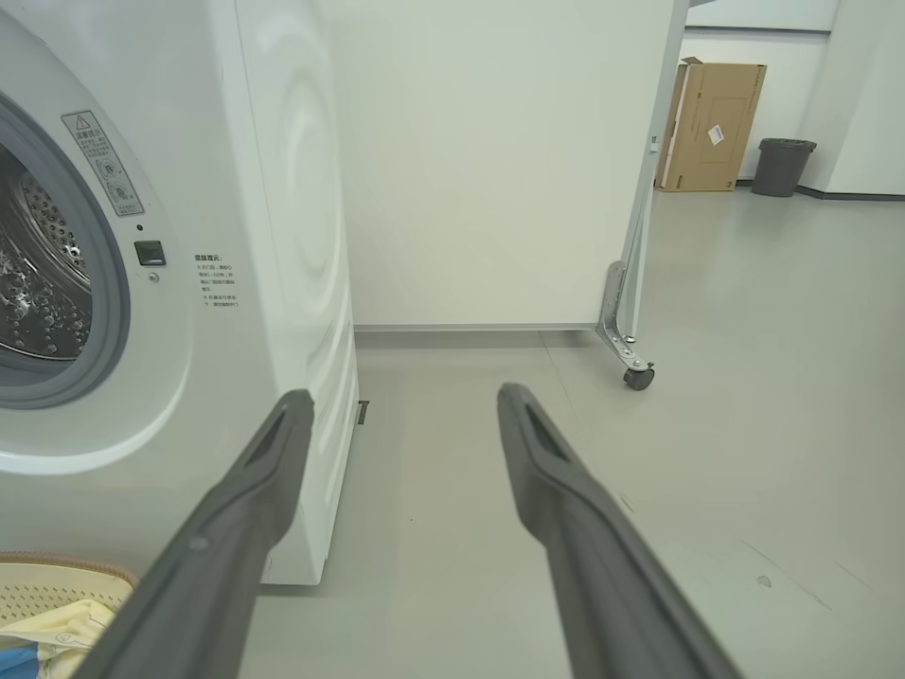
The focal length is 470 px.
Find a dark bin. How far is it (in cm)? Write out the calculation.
Pixel: (781, 165)
Opposite edges: (757, 162), (802, 171)
Apparent size = √((802 − 757)² + (171 − 162)²) = 46 px
Real size ≈ 25.5 cm
Depth = focal length × real size / apparent size = 470 × 25.5 / 46 = 260.5 cm
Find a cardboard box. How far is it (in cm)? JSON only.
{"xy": [710, 122], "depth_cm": 241.1}
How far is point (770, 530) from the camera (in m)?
0.664
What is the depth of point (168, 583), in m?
0.064
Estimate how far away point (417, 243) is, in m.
1.023
